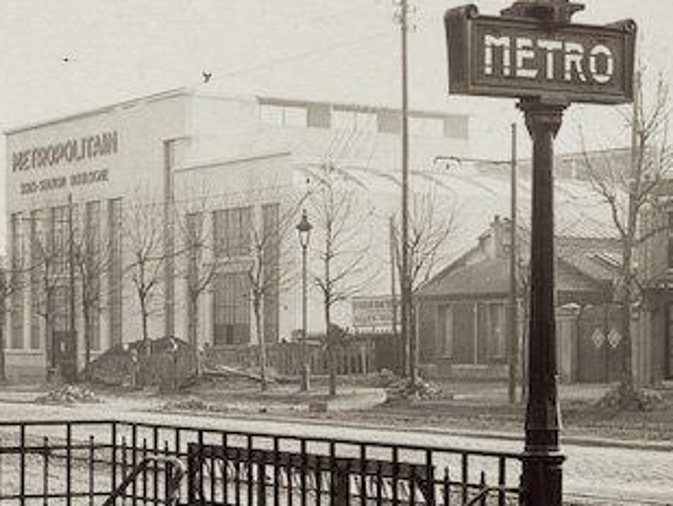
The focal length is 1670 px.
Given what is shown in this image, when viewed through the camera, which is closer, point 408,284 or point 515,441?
point 515,441

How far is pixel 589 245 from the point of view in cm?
6221

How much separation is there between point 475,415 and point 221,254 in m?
31.3

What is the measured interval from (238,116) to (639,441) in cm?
4885

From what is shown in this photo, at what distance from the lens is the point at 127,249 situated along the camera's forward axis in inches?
3024

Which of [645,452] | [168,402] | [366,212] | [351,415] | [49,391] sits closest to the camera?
[645,452]

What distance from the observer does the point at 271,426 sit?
113ft

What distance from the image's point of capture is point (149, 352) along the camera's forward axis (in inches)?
2500

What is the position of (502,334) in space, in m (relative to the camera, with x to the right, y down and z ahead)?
(5.73, 2.86, 58.99)

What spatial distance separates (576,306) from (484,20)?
47.0m

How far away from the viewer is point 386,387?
54.0 meters

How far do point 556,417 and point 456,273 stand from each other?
52801 mm

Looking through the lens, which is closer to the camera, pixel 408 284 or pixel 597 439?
pixel 597 439

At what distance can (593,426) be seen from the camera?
36737mm

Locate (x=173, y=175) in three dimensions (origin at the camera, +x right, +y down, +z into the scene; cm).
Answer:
(-742, -352, 7557)

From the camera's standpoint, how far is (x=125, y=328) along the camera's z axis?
78.3 meters

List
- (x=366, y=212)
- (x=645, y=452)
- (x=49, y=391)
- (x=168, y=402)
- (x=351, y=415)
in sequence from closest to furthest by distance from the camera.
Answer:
(x=645, y=452), (x=351, y=415), (x=168, y=402), (x=49, y=391), (x=366, y=212)

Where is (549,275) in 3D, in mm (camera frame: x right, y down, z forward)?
(1226, 134, 9817)

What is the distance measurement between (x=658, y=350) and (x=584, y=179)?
29.7 m

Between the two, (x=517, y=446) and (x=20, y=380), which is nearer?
(x=517, y=446)

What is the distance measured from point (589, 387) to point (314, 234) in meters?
17.5

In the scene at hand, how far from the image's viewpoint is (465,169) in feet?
264

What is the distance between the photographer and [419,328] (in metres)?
63.0
